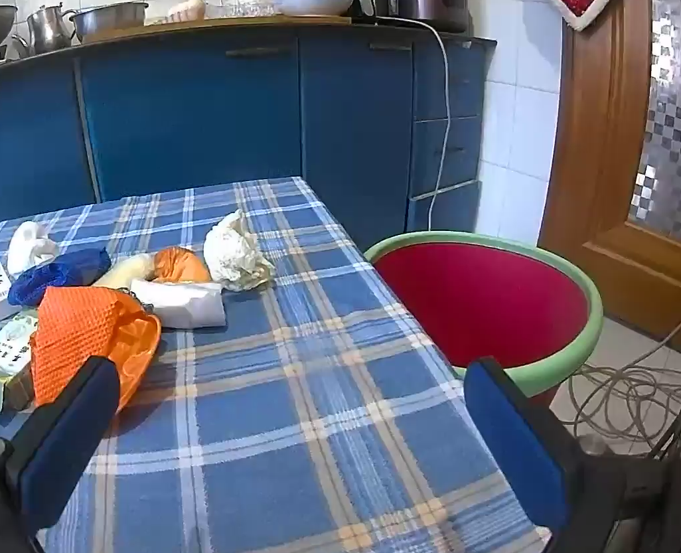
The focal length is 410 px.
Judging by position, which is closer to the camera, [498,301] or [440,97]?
[498,301]

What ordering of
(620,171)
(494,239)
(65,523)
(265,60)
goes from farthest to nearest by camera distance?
(620,171)
(265,60)
(494,239)
(65,523)

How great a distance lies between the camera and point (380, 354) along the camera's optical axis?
10.23 inches

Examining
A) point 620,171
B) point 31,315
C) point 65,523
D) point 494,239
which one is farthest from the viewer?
point 620,171

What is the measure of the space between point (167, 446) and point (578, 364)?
294 mm

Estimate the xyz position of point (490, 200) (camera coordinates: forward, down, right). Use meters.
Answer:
(1.431, -0.273, 0.563)

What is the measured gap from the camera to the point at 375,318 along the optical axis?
0.29 m

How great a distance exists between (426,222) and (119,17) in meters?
1.08

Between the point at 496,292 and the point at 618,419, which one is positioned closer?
the point at 496,292

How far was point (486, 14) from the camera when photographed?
1.12m

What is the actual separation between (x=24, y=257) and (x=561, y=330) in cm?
54.4

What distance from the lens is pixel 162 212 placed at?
468 millimetres

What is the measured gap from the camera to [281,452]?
0.644 ft

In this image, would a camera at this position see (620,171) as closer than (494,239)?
No

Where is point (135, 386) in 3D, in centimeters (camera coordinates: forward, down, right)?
(19.6, 6.2, -10.9)

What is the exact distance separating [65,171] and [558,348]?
800 millimetres

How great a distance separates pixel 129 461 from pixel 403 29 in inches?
42.33

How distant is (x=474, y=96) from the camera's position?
123.2cm

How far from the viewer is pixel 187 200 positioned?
19.71 inches

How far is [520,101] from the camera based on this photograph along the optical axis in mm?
1179

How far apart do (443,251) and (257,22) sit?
0.58 metres

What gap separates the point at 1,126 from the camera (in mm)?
478

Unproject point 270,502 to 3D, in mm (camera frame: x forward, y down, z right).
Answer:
(171, 108, -30)
